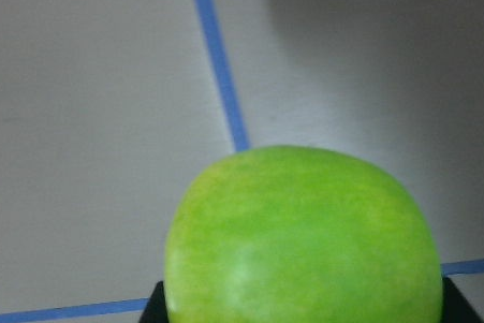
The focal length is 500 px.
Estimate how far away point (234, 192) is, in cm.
12.5
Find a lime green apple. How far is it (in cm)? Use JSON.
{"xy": [304, 267], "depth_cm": 11.0}
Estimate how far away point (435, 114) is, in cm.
28.6
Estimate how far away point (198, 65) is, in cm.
28.5
